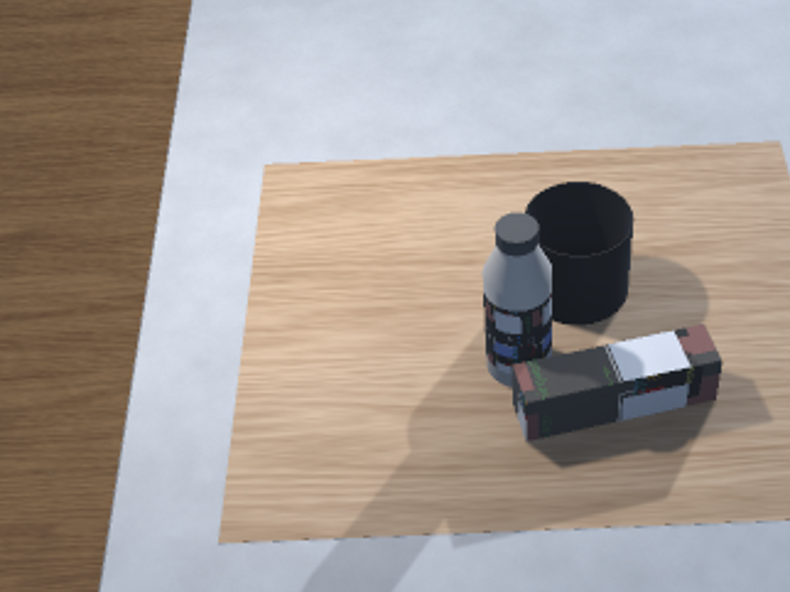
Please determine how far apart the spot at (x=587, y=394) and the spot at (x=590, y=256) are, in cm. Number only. 10.9
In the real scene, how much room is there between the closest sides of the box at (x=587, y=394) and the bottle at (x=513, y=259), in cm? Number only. 1.3
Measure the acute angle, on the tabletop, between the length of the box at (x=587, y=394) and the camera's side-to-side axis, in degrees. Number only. 12
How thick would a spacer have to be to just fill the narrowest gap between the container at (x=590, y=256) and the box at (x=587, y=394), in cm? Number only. 6.1
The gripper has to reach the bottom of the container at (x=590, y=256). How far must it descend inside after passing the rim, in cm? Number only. 7.0
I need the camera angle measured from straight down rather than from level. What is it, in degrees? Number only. 44
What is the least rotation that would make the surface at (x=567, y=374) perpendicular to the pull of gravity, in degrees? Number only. 0
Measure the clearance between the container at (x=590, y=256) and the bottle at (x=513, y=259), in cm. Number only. 2.6
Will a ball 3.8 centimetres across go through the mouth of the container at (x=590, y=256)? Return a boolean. True
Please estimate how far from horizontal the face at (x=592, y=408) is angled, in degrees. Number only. 90
